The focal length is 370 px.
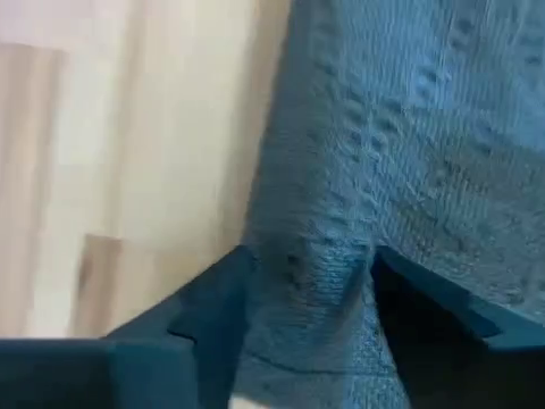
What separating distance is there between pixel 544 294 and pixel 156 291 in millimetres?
120

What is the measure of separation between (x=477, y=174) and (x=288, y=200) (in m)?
0.056

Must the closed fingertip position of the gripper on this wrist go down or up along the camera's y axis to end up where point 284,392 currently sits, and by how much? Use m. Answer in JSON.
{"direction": "down", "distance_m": 0.035}

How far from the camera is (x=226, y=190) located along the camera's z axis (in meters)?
0.118

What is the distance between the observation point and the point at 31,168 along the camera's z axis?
0.412 ft

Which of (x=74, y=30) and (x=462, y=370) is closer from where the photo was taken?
(x=462, y=370)

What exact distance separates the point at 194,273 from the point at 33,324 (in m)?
0.058

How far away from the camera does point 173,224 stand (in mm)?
120

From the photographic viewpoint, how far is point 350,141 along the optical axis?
105mm

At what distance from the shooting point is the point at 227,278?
0.082m

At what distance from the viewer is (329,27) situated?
0.107 m

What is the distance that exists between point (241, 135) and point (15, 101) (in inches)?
3.08

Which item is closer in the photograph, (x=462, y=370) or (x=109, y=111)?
(x=462, y=370)

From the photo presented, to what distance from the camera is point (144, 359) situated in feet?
0.137

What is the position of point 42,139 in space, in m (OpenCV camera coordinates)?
(-0.077, -0.022, 0.125)

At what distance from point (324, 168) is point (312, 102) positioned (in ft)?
0.065

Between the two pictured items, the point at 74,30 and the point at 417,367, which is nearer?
the point at 417,367

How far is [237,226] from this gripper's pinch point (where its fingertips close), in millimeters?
30

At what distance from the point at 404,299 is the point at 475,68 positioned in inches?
2.83

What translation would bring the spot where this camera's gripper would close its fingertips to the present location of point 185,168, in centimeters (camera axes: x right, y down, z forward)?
(-4.3, -3.0, 1.2)

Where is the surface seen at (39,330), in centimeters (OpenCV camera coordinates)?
(-7.7, 4.1, 12.3)

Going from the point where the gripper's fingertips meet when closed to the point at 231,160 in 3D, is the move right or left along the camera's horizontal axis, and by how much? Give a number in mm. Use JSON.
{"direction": "left", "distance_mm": 28}

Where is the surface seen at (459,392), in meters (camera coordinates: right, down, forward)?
(0.033, 0.033, 0.062)

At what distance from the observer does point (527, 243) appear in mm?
105

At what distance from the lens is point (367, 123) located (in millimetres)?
105
